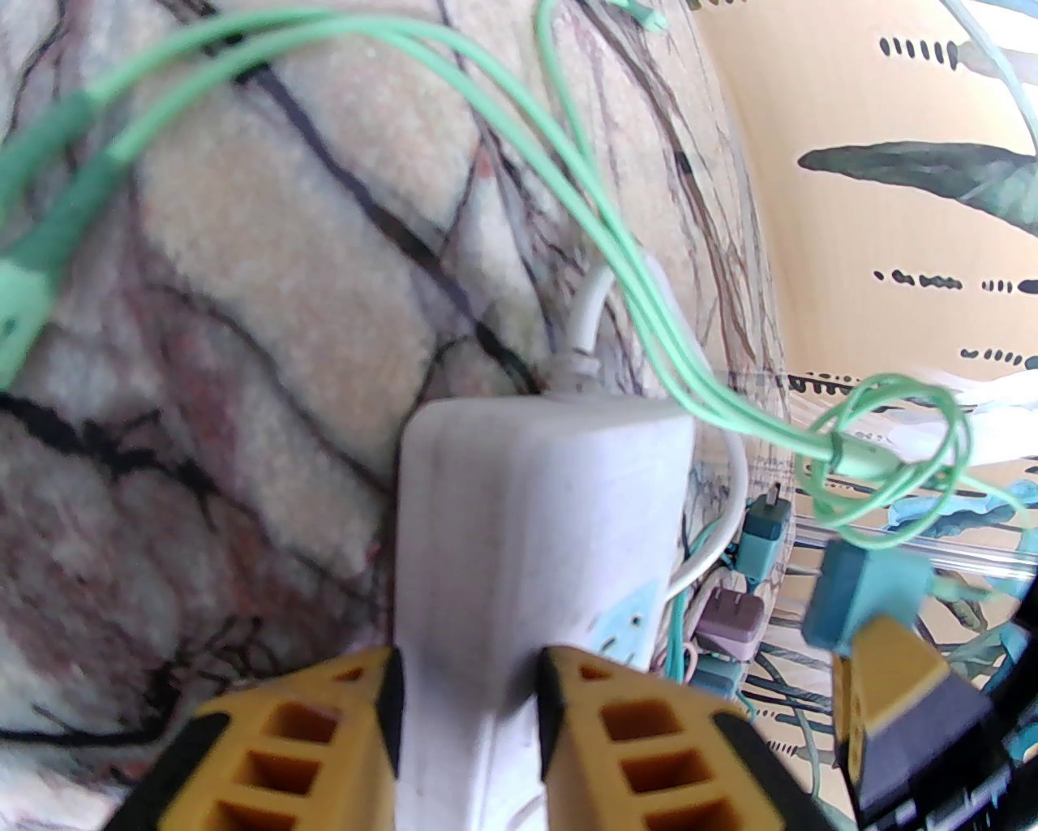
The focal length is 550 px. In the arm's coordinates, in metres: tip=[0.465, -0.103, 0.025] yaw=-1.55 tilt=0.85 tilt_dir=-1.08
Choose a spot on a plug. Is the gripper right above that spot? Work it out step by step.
Plug: at (859, 593)
Going straight down, the gripper lands at: (445, 649)
Gap right in the image ≈ 0.122 m
Gap up in the image ≈ -0.025 m, ignoring height (the point only appears above the landing spot because of the viewpoint)
Image right, in the arm's axes = (cos(yaw), sin(yaw)) = (cos(-1.55), sin(-1.55)) = (0.021, -1.000)
Image up, in the arm's axes = (-sin(yaw), cos(yaw)) = (1.000, 0.021)
Move = gap right × image right + gap up × image up = 0.122 × (0.021, -1.000) + (-0.025) × (1.000, 0.021) = (-0.022, -0.123) m
Target = tip + move = (0.465, -0.103) + (-0.022, -0.123) = (0.443, -0.226) m
Distance to move = √((-0.022)² + (-0.123)²) = 0.125 m
Lined up (within 0.02 m)? 0.125 ≥ 0.02, so no
